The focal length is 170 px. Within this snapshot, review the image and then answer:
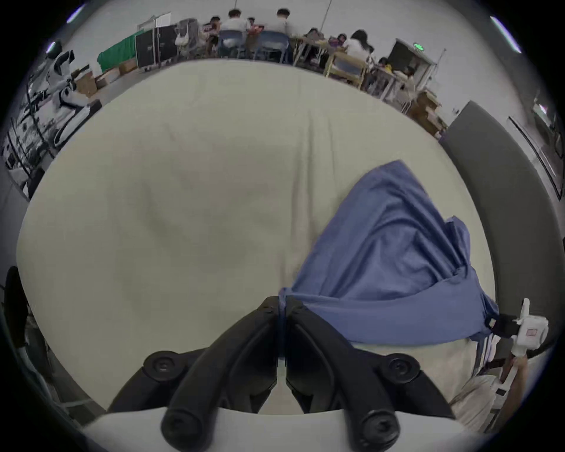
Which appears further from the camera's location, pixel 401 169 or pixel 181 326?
pixel 401 169

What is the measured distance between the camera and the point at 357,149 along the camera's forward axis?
34.2 cm

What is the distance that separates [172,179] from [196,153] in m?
0.064

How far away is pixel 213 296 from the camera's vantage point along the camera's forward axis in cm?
16.2

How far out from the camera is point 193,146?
0.822 feet

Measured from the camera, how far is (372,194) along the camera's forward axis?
268 mm

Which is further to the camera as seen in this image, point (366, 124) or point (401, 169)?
point (366, 124)

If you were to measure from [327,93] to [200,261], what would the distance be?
2.411ft

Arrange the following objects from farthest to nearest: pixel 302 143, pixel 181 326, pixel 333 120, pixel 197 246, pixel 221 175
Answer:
pixel 333 120
pixel 302 143
pixel 221 175
pixel 197 246
pixel 181 326

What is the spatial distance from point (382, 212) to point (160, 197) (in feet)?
1.143

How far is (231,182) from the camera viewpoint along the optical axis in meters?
0.229

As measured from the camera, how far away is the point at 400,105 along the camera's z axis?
99.19 inches

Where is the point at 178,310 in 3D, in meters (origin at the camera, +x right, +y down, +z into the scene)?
(-0.115, 0.092, 0.147)

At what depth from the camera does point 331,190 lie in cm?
25.9

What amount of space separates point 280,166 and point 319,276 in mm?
182

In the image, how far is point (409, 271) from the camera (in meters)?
0.194

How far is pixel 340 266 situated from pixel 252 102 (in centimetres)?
43.6

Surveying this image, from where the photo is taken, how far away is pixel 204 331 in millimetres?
144

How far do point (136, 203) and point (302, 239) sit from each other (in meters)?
0.249

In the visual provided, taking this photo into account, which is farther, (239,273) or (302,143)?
(302,143)

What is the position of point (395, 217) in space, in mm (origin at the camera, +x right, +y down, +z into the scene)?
(198, -16, 253)

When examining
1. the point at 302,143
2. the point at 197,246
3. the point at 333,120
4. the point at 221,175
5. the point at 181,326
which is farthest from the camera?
the point at 333,120

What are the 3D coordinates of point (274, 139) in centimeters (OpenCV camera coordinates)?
(-1.6, -16.6, 29.1)
